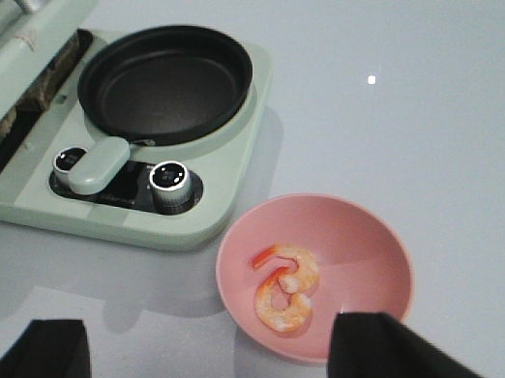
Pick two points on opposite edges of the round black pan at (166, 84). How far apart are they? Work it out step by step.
True size ~ 16.0 cm
Edges: (78, 85), (249, 85)
Apparent size = 249 - 78 = 171 px
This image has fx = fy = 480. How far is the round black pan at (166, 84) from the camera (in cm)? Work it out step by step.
Depth = focal length * true size / apparent size = 480 * 16.0 / 171 = 44.9 cm
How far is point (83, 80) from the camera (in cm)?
45.5
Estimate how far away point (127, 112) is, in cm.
44.9
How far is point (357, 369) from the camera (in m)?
0.088
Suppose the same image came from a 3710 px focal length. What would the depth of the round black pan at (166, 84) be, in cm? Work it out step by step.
Depth = focal length * true size / apparent size = 3710 * 16.0 / 171 = 347.1 cm
